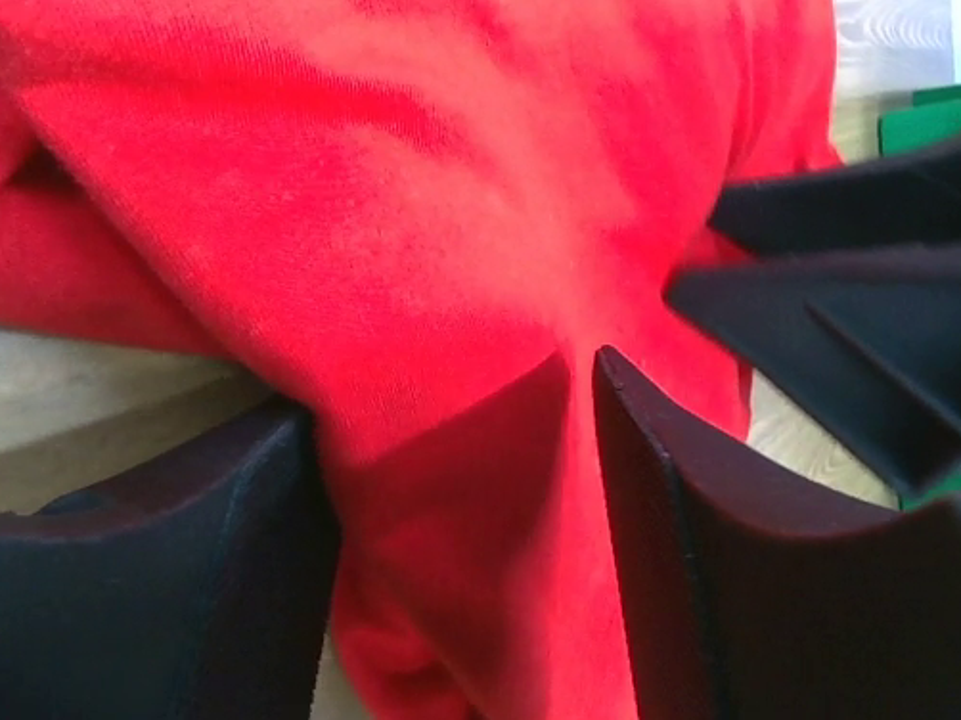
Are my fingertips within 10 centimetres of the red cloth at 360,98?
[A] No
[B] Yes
[B]
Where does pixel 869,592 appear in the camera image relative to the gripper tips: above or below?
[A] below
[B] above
[A]
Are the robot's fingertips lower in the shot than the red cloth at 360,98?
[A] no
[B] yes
[B]
